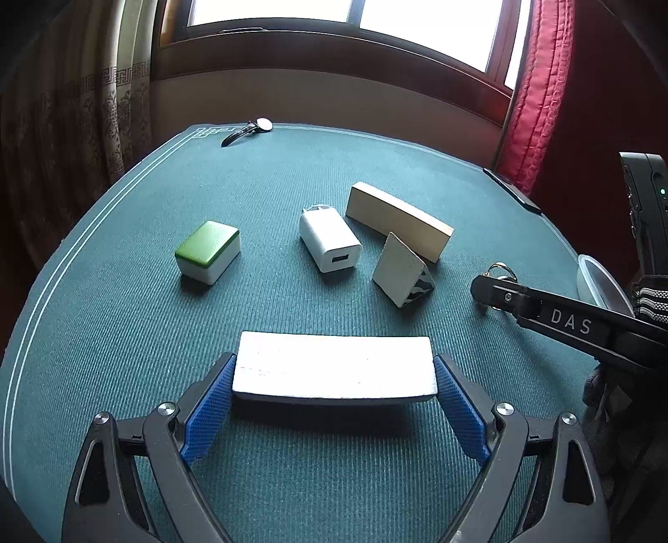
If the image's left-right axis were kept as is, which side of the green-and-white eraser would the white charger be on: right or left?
right
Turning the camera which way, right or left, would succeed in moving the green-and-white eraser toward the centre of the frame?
left
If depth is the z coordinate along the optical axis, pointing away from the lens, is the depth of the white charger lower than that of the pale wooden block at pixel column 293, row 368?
no
